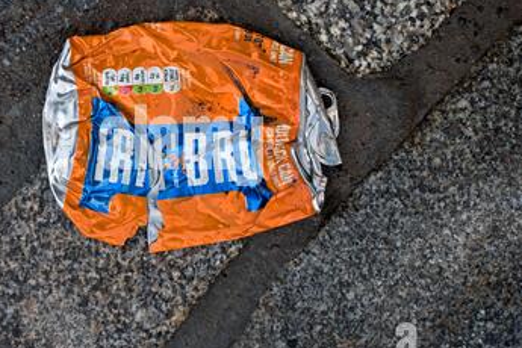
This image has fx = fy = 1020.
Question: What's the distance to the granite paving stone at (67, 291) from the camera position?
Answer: about 43.8 cm

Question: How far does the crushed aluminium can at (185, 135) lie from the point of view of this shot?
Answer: about 42.2 cm

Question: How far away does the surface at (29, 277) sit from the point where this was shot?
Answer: about 43.8 cm

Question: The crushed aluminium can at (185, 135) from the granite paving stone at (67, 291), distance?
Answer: about 8.5 cm

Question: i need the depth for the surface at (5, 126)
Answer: about 43.5 cm

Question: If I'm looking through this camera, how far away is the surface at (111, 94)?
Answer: about 42.2 cm

